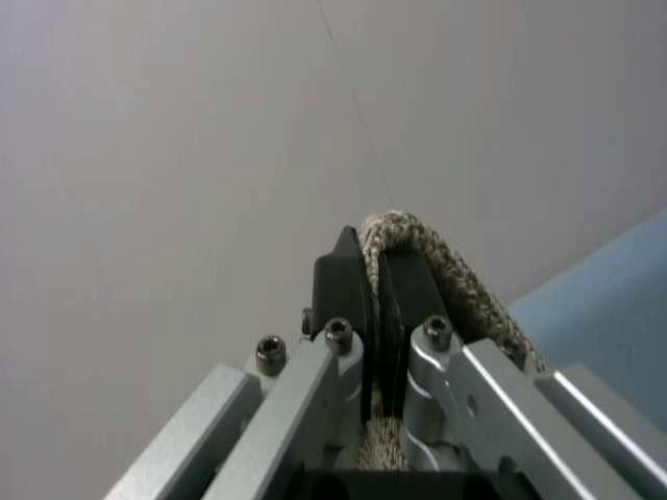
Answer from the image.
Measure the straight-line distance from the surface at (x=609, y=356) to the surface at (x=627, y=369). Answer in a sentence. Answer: It's about 29 mm.
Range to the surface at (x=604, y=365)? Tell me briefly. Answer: 493 mm, roughly.
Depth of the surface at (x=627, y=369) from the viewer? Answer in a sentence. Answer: It's roughly 490 mm from the lens.
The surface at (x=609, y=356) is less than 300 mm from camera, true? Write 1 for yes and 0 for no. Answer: 0
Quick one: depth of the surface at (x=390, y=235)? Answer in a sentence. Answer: It's about 126 mm away.
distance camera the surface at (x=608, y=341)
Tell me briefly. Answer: 494 mm, roughly.
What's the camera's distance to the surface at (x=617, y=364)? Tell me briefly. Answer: Close to 492 mm.
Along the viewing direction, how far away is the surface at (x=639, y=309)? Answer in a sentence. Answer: Its depth is about 496 mm.
